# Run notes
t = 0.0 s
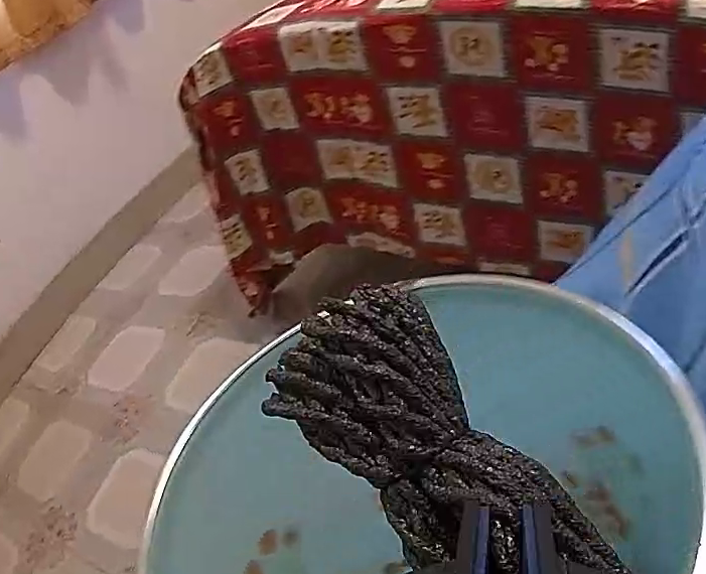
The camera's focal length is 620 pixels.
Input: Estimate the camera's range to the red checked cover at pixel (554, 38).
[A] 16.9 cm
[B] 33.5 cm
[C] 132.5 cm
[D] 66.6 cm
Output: [D] 66.6 cm
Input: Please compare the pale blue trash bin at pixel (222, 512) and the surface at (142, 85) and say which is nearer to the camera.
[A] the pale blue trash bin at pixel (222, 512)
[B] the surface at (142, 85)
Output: [A] the pale blue trash bin at pixel (222, 512)
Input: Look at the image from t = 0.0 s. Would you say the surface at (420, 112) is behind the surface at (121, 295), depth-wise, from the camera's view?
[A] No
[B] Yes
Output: [A] No
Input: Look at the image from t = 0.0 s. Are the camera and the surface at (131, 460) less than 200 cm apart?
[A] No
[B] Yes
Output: [B] Yes
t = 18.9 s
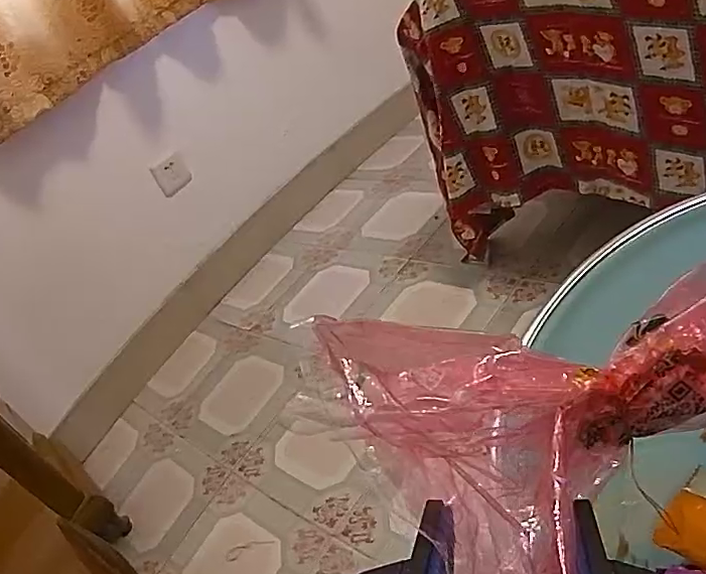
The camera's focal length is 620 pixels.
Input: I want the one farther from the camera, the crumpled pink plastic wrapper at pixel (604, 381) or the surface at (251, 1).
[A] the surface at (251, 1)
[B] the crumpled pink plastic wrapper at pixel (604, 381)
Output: [A] the surface at (251, 1)
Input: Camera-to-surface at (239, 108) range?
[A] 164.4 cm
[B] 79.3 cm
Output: [A] 164.4 cm
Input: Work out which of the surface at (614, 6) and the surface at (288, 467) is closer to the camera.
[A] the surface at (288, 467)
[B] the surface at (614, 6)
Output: [B] the surface at (614, 6)
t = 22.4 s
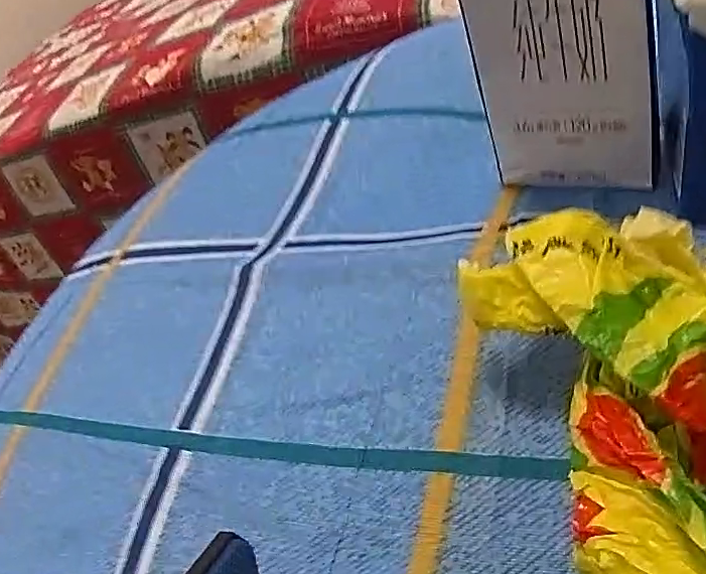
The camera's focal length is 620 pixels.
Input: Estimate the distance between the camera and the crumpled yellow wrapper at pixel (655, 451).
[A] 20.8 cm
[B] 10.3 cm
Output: [B] 10.3 cm
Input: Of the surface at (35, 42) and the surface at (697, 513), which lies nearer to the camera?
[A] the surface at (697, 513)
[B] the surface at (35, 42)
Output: [A] the surface at (697, 513)
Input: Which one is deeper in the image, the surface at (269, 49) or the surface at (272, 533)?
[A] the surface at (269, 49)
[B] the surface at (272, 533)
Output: [A] the surface at (269, 49)
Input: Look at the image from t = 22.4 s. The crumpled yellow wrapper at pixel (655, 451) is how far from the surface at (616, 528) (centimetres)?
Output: 1.7 cm
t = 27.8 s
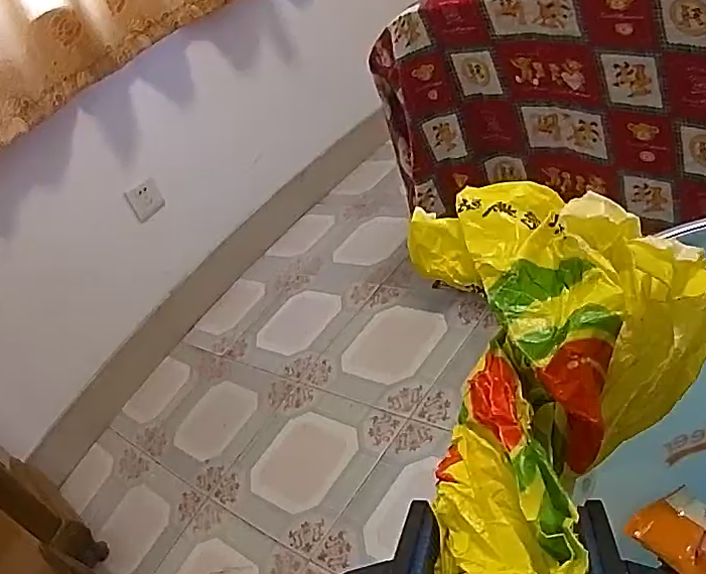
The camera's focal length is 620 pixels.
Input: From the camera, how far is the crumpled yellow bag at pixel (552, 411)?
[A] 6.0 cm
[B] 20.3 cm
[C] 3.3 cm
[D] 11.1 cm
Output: [D] 11.1 cm
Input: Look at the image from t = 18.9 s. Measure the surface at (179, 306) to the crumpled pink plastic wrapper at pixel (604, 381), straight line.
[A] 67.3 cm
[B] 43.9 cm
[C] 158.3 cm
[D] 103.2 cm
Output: [C] 158.3 cm
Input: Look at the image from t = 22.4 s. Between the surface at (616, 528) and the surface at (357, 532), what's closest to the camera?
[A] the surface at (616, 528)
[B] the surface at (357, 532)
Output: [A] the surface at (616, 528)
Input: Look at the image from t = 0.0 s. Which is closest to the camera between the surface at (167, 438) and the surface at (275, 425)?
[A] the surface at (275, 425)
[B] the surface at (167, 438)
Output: [A] the surface at (275, 425)
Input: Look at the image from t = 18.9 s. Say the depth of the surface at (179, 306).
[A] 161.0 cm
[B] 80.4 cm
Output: [A] 161.0 cm
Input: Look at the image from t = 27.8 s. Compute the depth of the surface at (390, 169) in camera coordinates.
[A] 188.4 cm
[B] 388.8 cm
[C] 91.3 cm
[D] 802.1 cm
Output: [A] 188.4 cm
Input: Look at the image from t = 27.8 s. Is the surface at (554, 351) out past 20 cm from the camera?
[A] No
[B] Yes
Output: [A] No
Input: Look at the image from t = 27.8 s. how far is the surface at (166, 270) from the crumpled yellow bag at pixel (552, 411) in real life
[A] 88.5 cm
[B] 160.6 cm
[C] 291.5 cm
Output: [B] 160.6 cm
